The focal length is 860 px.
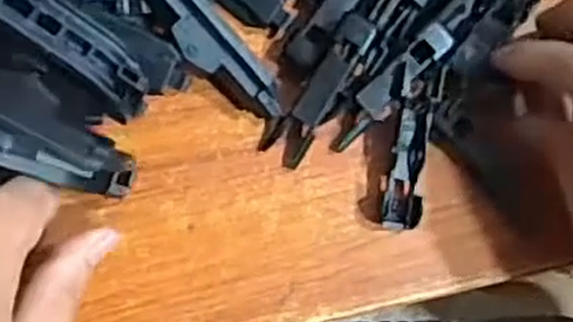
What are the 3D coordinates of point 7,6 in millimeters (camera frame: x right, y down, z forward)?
(-79, -44, 247)

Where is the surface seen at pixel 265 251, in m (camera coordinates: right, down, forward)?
(-0.007, 0.031, 0.291)

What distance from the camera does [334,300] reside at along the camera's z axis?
29.0cm

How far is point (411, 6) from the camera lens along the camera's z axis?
0.30 m

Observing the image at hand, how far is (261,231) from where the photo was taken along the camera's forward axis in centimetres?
29.3

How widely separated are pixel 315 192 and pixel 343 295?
3.7cm

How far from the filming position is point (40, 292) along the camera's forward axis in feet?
0.81

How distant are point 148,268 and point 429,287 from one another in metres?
0.10

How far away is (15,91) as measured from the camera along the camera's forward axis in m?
0.25

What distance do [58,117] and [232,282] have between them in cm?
7.8

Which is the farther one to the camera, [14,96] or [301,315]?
[301,315]

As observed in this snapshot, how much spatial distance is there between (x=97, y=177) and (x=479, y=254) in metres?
0.13

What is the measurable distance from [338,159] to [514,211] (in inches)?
2.53

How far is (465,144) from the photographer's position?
0.30m

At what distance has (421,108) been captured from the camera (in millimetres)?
292

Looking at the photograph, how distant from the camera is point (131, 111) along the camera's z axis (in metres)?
0.26

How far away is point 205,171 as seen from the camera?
29.4 centimetres

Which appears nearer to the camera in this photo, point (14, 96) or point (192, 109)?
point (14, 96)

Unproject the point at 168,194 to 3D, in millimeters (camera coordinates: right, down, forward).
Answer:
(-40, 12, 290)

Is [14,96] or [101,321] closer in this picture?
[14,96]

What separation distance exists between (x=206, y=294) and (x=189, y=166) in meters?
0.04
